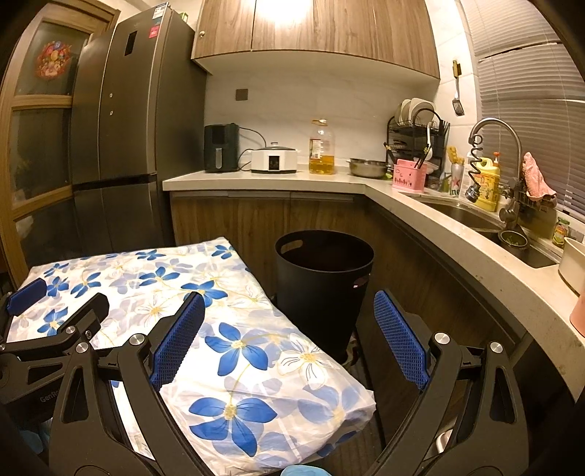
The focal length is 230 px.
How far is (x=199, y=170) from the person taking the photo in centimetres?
138.9

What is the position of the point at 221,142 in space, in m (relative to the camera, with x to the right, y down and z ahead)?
(-0.409, -0.539, 1.209)

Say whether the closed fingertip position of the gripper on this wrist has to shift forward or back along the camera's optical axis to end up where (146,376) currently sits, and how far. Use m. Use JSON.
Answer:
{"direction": "back", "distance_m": 0.078}

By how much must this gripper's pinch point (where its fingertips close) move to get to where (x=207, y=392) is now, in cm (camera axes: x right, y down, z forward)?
(-10.7, 16.9, 9.1)

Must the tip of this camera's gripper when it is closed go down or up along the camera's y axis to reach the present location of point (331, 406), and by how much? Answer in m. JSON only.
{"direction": "down", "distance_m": 0.180}

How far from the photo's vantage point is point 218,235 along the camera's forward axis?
42.15 inches

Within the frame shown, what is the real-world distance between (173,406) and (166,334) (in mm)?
231

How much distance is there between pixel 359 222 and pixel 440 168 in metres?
0.66

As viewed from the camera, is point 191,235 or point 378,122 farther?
point 378,122

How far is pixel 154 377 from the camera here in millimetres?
55

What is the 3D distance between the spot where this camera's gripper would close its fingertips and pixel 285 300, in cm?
34.6

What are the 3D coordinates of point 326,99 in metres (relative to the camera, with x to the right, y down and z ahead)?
(0.252, -0.918, 1.317)

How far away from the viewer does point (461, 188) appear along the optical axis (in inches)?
32.02

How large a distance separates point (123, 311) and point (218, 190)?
76.0 cm

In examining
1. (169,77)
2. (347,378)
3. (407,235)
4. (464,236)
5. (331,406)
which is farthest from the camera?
(169,77)

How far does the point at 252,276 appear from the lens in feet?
1.72

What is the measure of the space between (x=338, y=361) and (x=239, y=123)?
1.47 meters

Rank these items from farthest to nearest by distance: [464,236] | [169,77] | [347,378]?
[169,77]
[464,236]
[347,378]

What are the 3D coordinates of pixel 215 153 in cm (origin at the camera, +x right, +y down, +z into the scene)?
(-42.8, -46.2, 118.3)

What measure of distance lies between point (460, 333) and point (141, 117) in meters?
1.30

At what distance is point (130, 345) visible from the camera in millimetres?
62

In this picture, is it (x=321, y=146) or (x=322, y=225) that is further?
(x=321, y=146)

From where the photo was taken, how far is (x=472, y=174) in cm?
55.5

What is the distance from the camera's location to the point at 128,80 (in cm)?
65.6

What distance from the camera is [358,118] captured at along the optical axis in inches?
53.30

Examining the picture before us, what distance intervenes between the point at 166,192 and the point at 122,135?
0.39 metres

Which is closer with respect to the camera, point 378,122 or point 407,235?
point 407,235
